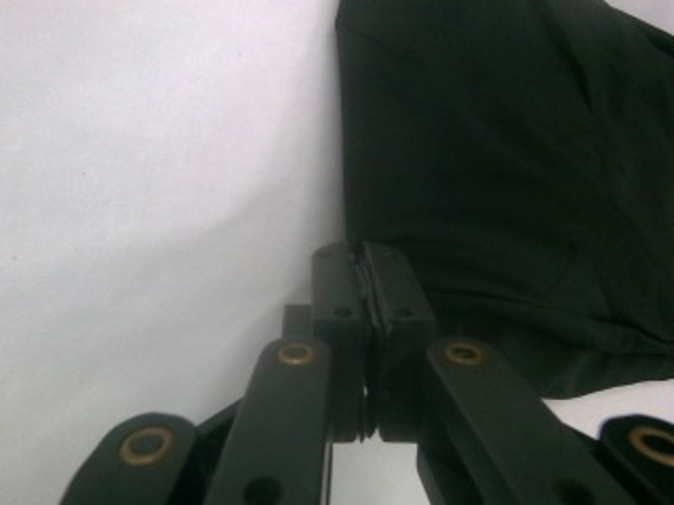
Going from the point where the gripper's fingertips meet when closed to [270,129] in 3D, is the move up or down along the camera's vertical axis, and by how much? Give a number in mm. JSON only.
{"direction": "up", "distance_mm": 45}

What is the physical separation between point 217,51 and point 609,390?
0.664 ft

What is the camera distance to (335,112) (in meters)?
0.15

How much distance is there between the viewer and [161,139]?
0.397ft

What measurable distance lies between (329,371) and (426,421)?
23mm

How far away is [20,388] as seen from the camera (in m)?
0.09

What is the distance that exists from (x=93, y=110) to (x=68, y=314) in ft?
0.17

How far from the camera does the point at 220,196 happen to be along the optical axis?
0.13 m

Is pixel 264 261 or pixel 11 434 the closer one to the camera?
pixel 11 434

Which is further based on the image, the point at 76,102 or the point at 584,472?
the point at 76,102

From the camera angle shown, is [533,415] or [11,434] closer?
[533,415]

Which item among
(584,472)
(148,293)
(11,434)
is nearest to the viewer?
(584,472)

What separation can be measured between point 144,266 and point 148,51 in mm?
61

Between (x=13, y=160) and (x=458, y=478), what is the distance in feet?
0.37

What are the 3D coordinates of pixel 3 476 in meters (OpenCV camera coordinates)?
(-0.068, 0.046, 0.088)

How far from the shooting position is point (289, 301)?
0.13 meters

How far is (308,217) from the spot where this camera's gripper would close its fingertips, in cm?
3.3

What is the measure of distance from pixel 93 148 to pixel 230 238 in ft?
0.14

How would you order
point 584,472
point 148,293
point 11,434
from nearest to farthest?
point 584,472 → point 11,434 → point 148,293

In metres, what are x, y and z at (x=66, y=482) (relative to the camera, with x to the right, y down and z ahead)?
(-0.058, 0.049, 0.094)

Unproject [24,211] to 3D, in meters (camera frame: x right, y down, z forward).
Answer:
(-0.072, -0.009, 0.101)

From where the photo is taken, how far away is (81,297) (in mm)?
103

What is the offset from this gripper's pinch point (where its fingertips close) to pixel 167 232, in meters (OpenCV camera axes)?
(-0.047, -0.013, 0.003)

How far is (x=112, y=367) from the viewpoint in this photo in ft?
0.34

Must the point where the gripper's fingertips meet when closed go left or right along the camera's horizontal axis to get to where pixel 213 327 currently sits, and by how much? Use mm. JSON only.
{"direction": "left", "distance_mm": 35}

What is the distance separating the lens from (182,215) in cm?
11.9

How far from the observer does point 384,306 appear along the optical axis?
83 mm
